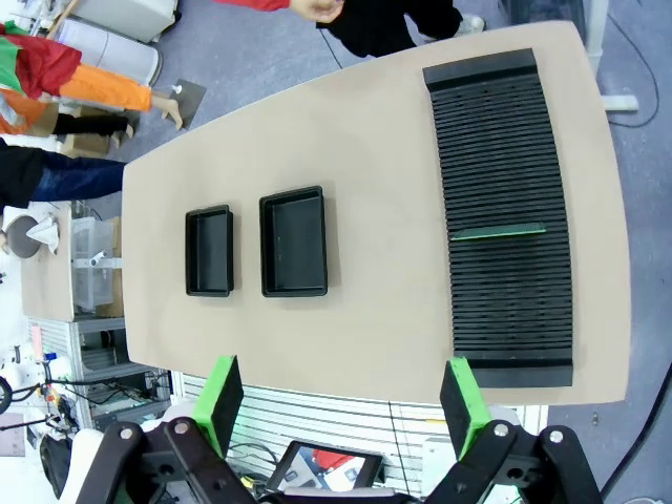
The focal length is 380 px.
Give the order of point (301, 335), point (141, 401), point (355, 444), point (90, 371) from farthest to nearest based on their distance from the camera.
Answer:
point (141, 401), point (90, 371), point (355, 444), point (301, 335)

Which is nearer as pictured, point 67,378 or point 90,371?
point 67,378

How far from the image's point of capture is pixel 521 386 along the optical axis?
0.452m

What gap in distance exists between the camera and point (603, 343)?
433 millimetres

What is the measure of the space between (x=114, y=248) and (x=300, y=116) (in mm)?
1761

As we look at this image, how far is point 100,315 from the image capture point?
1982 millimetres

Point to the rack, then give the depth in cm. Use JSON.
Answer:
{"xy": [504, 210], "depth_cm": 49.2}

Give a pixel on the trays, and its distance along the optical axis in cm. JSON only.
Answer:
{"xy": [209, 251], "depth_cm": 80.4}

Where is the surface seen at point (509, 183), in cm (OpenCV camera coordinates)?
(24.9, -11.3, 48.9)

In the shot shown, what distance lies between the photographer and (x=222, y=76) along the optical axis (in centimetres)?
202.3

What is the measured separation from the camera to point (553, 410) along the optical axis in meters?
1.198

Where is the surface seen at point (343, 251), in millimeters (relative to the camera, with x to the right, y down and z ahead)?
(15, -19, 642)

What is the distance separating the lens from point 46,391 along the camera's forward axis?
1628 millimetres

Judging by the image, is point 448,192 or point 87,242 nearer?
point 448,192

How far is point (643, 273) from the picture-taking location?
40.90 inches

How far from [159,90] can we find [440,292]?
100.69 inches

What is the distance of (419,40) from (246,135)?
1.133 m

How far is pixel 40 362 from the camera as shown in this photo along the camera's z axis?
1.449m

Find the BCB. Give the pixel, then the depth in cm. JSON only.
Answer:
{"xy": [499, 232], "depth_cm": 48.7}

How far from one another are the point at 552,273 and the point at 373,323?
0.297 metres
